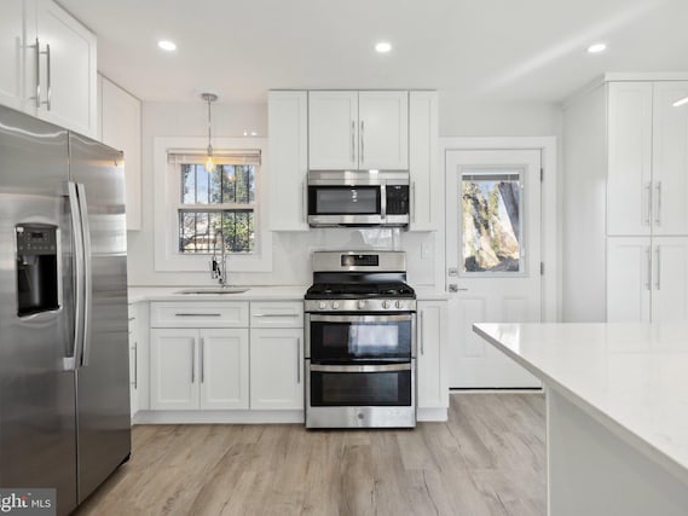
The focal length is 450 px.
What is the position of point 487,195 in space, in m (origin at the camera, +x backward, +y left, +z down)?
(-3.79, -1.22, -0.53)

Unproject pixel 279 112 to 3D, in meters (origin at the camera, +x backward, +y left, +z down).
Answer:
(-3.38, 0.47, -1.08)

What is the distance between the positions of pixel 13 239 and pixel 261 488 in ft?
5.25

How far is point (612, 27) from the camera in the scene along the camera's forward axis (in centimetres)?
242

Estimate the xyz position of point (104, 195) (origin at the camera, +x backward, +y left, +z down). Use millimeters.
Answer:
(-2242, 1160, -305)

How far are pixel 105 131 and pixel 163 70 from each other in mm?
594

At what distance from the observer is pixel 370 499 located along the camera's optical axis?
2.19 metres

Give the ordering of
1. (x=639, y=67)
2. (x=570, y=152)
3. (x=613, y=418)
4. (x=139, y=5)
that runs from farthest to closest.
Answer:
(x=570, y=152) > (x=639, y=67) > (x=139, y=5) > (x=613, y=418)

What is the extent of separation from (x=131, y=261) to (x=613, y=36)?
147 inches

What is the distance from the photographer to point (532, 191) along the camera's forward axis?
12.2 feet

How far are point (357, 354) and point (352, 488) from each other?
921 millimetres

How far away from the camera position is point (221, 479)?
243 cm

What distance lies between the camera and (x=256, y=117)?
12.4ft

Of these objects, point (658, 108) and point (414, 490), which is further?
point (658, 108)

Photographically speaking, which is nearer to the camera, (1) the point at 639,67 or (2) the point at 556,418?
(2) the point at 556,418

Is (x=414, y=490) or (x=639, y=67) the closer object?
(x=414, y=490)

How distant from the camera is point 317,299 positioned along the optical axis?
308cm

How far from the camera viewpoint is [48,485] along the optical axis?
1.85 meters

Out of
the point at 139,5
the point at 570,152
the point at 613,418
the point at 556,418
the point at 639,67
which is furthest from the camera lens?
the point at 570,152

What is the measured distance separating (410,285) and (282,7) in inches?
88.4

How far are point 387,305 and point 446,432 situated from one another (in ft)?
3.06

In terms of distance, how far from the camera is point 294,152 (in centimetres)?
338

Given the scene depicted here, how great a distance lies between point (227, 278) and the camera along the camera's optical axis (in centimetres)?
378
